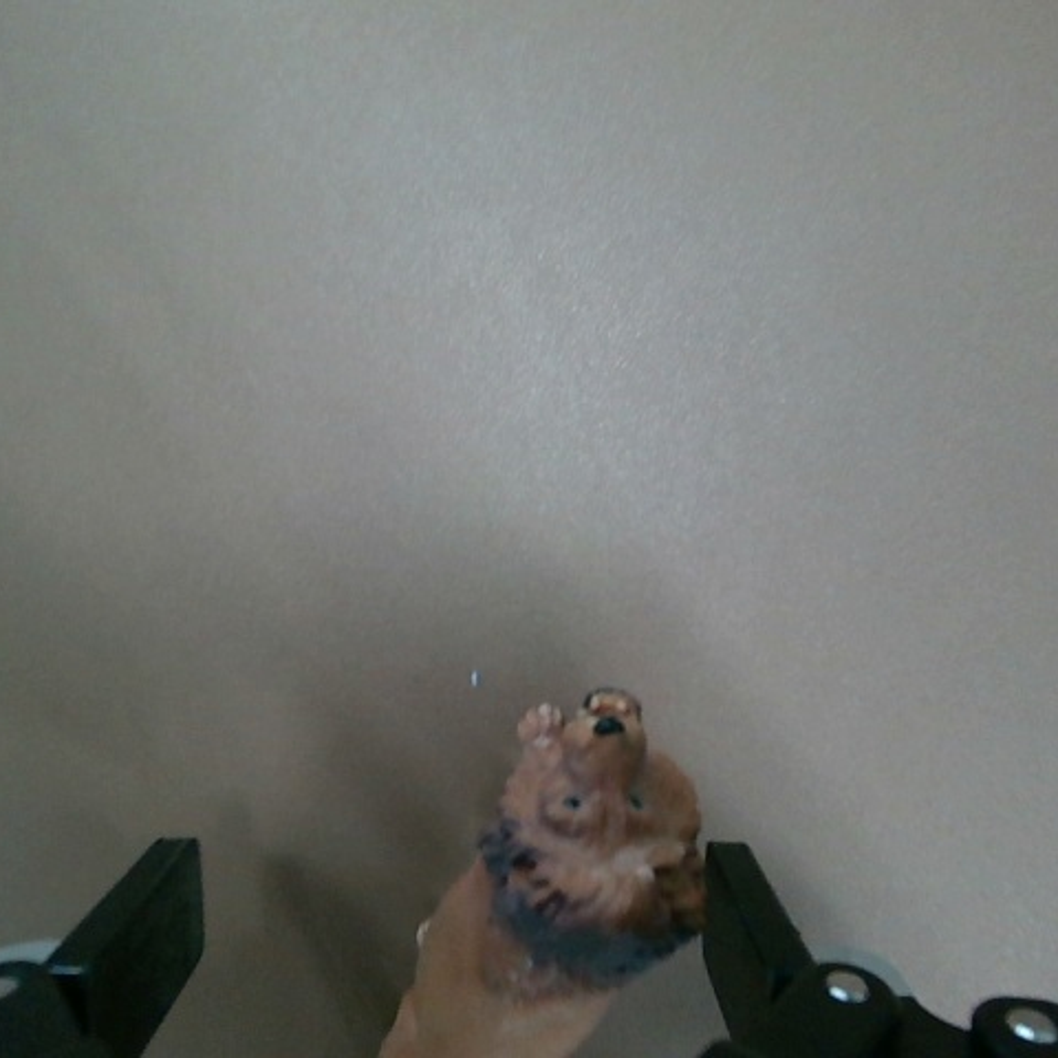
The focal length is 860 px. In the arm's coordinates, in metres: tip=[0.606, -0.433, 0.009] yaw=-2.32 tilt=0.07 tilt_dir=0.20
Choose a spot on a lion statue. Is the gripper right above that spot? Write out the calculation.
Lion statue: at (578, 893)
Spot straight below the gripper: (455, 861)
Offset right in the image ≈ 0.024 m
Offset up in the image ≈ 0.008 m (as if seen from straight overhead; perspective puts the point's pixel below the landing spot)
Image right, in the arm's axes = (cos(yaw), sin(yaw)) = (cos(-2.32), sin(-2.32)) = (-0.681, -0.732)
Image up, in the arm's axes = (-sin(yaw), cos(yaw)) = (0.732, -0.681)
Move = offset right * image right + offset up * image up = 0.024 * (-0.681, -0.732) + 0.008 * (0.732, -0.681) = (-0.010, -0.023) m
Target = tip + move = (0.606, -0.433) + (-0.010, -0.023) = (0.596, -0.456) m
Distance to move = sqrt((-0.010)^2 + (-0.023)^2) = 0.025 m
Lined up (within 0.02 m)? 0.025 >= 0.02, so no
